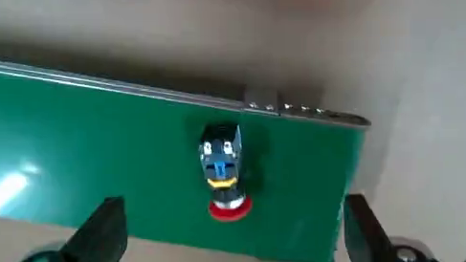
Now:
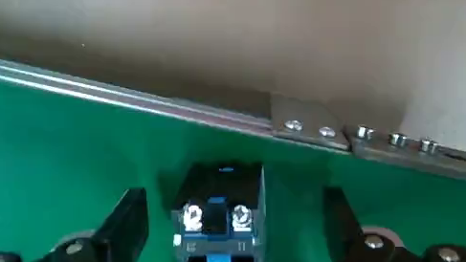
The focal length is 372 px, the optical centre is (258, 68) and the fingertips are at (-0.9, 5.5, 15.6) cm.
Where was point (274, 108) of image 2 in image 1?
[246, 94]
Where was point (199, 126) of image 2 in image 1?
[208, 107]
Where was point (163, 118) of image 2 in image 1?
[190, 105]
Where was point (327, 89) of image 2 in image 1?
[279, 80]
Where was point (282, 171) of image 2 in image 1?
[249, 127]
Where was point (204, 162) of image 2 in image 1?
[211, 124]
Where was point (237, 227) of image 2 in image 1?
[226, 150]
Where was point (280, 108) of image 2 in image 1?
[249, 94]
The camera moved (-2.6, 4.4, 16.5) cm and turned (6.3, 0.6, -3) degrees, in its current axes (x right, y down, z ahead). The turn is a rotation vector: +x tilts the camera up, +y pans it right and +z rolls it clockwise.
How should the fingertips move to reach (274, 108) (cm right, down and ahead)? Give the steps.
Match in image 1: (246, 94)
Lens distortion: small
With the camera's turn undone = (246, 94) rotated by (-6.3, -0.6, 3) degrees = (239, 135)
Shift in x = 239 − 274 = -35 px
Pixels from centre = 239 − 258 = -19 px
Depth = (focal length × move right − pixels from centre × move ahead) / shift = (372 × (-2.6) − (-19) × 16.5) / (-35) = (-967.2 − (-313.5)) / (-35) = -653.7 / (-35) = 18.7 cm
Right of the camera = (x − centre x) × depth / focal length = (274 − 258) × 18.7 / 372 = 0.8 cm
Down from the camera = (y − centre y) × depth / focal length = (108 − 68) × 18.7 / 372 = 2.0 cm
Offset = (right, down, depth) − fingertips = (0.8, 2.0, 18.7) − (-0.9, 5.5, 15.6) = (1.7, -3.5, 3.1) cm
Would closing now pinch that exact spot? no
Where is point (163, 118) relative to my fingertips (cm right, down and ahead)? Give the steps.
Match in image 1: (190, 105)
Lens distortion: small
With the camera's turn undone = (190, 105) rotated by (-6.3, -0.6, 3) degrees = (182, 143)
Shift in y = 143 − 118 = 25 px
Pixels from centre = 143 − 68 = 75 px
Depth = (focal length × move down − pixels from centre × move ahead) / shift = (372 × 4.4 − 75 × 16.5) / 25 = (1636.8 − 1237.5) / 25 = 399.3 / 25 = 16.0 cm
Right of the camera = (x − centre x) × depth / focal length = (163 − 258) × 16.0 / 372 = -4.1 cm
Down from the camera = (y − centre y) × depth / focal length = (118 − 68) × 16.0 / 372 = 2.2 cm
Offset = (right, down, depth) − fingertips = (-4.1, 2.2, 16.0) − (-0.9, 5.5, 15.6) = (-3.2, -3.3, 0.4) cm
Would closing now pinch that exact spot? no
